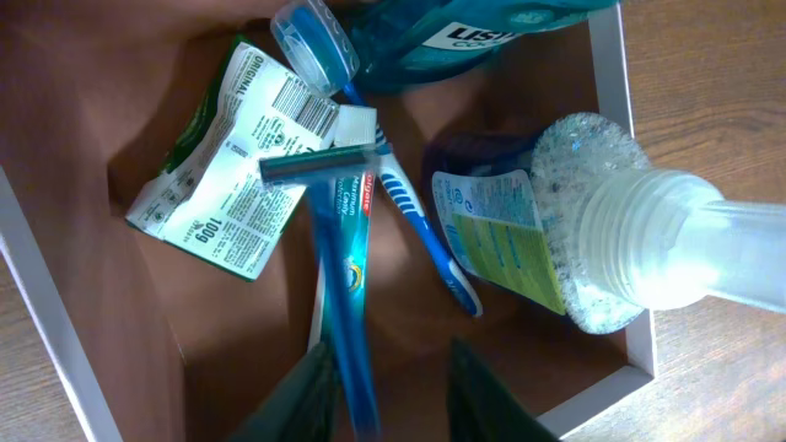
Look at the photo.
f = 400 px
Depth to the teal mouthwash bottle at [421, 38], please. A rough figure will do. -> 139 mm
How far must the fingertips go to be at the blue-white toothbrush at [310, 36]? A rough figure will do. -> 128 mm
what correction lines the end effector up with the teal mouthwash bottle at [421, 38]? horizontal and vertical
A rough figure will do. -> right 10 mm and up 69 mm
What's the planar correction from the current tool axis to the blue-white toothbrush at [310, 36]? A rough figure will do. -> left 33 mm and up 69 mm
